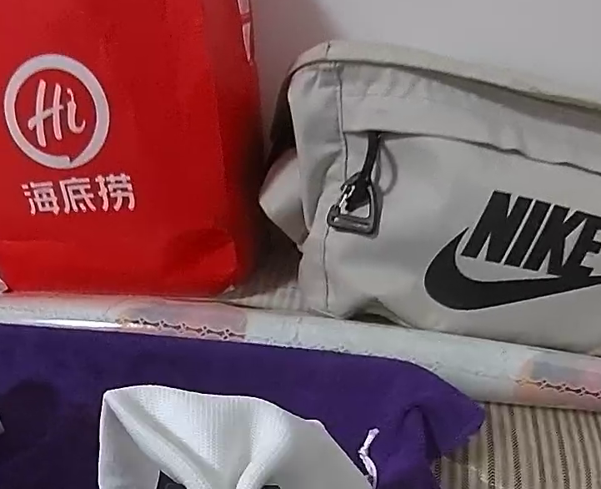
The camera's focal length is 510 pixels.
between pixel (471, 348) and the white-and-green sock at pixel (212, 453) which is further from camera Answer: In this photo, of pixel (471, 348) and the white-and-green sock at pixel (212, 453), the more distant one is pixel (471, 348).
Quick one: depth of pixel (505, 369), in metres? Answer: In camera coordinates, pixel (505, 369) has a depth of 0.276 m.
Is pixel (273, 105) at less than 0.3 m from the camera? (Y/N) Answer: N
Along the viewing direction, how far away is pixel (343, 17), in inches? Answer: Pixel (343, 17) appears at a camera distance of 15.3 in.
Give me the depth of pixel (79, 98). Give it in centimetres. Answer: The distance between the lens and pixel (79, 98) is 31.3 cm.
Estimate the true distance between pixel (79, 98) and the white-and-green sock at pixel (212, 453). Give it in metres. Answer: In the real scene, pixel (79, 98) and the white-and-green sock at pixel (212, 453) are separated by 0.278 m, point to point.
